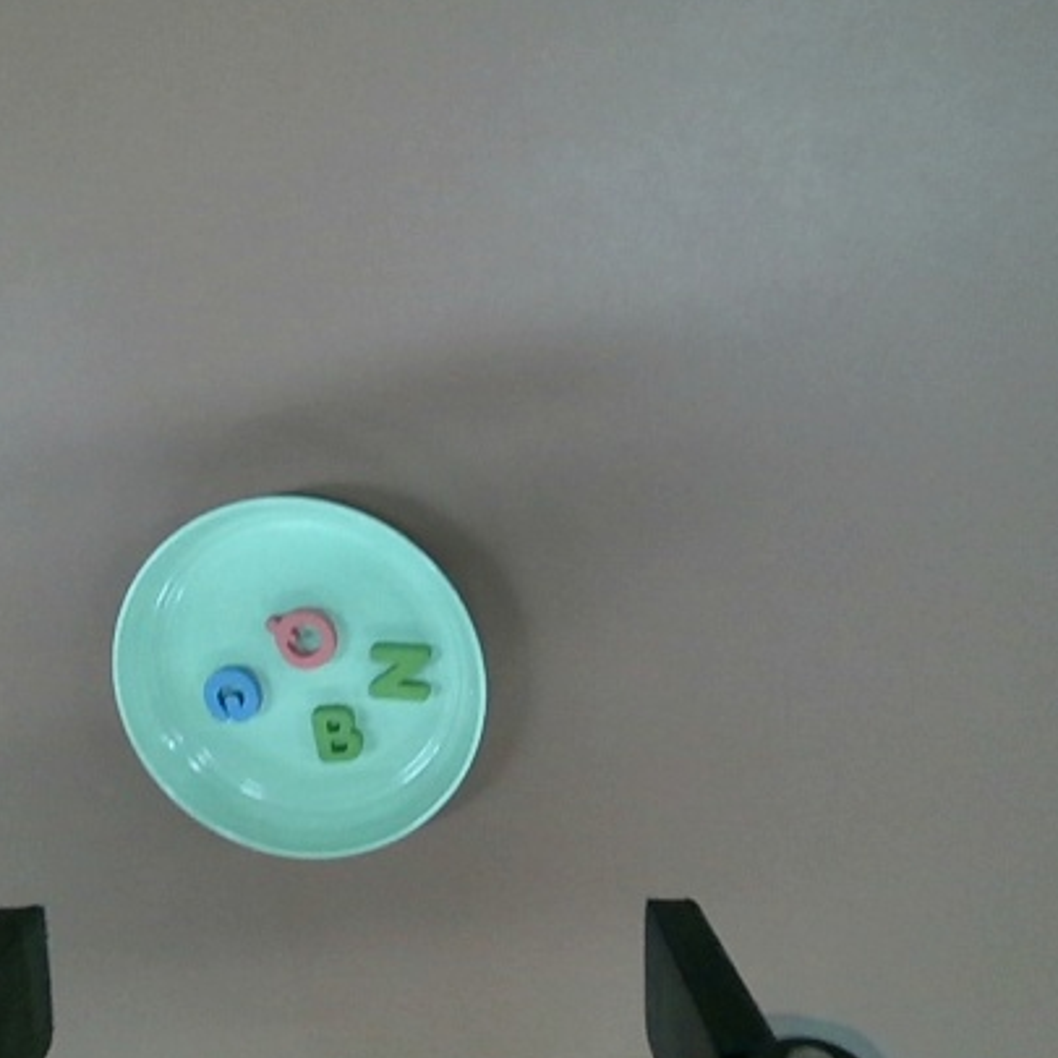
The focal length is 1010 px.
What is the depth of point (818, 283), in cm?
45.9
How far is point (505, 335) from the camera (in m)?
0.487
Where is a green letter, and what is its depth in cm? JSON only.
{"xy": [403, 659], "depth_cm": 53.0}
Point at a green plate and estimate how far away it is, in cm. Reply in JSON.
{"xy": [299, 745], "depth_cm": 55.6}
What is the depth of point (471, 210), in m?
0.475
